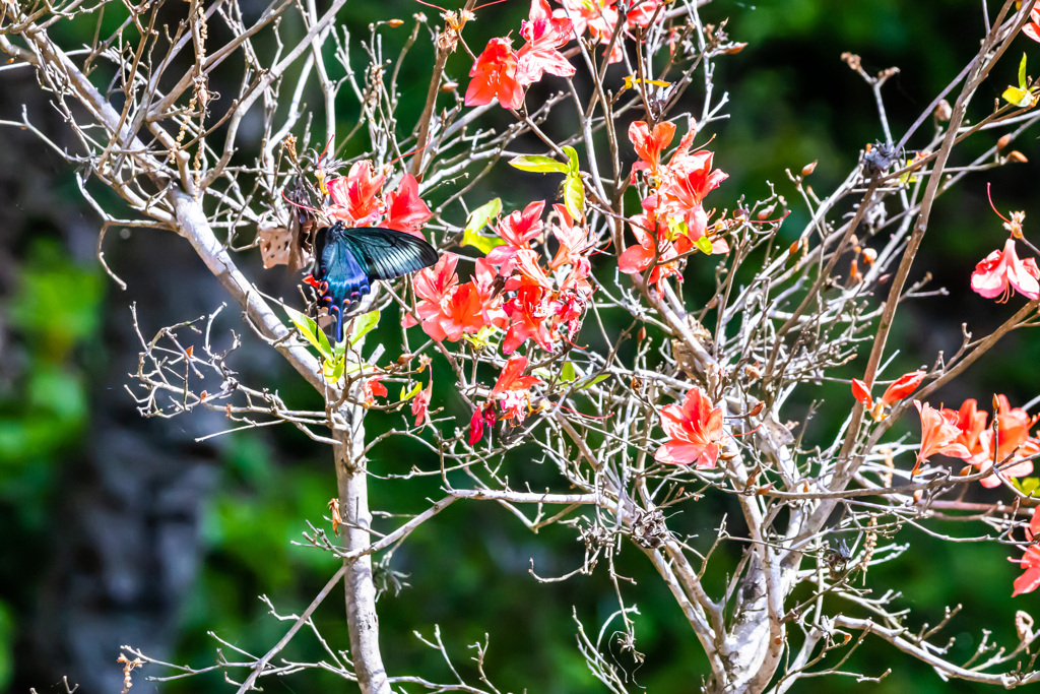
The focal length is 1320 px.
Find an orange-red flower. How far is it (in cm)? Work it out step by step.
Location: (692, 432)
Edge pixels: (685, 464), (699, 388)
Size in pixels = √((699 − 685)² + (464 − 388)²) = 77 px
Real size ≈ 4.5 cm
Depth = focal length × real size ÷ size in pixels = 1320 × 4.5 ÷ 77 = 77.1 cm
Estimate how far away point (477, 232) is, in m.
0.817
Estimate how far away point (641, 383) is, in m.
0.911
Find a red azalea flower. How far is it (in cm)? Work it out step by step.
Location: (434, 295)
Edge pixels: (425, 331), (445, 253)
Size in pixels = √((445 − 425)² + (331 − 253)²) = 81 px
Real size ≈ 4.7 cm
Depth = focal length × real size ÷ size in pixels = 1320 × 4.7 ÷ 81 = 76.6 cm
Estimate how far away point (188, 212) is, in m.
0.903
